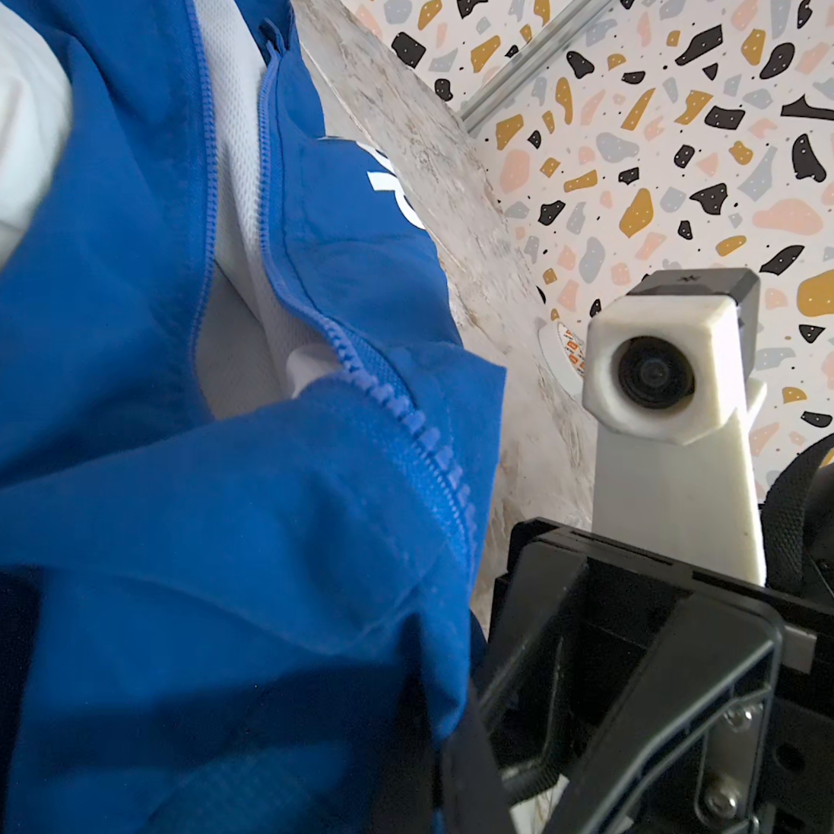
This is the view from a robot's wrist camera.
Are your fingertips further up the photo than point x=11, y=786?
yes
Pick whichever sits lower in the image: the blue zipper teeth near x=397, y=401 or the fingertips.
the fingertips
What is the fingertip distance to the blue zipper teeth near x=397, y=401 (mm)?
54 millimeters
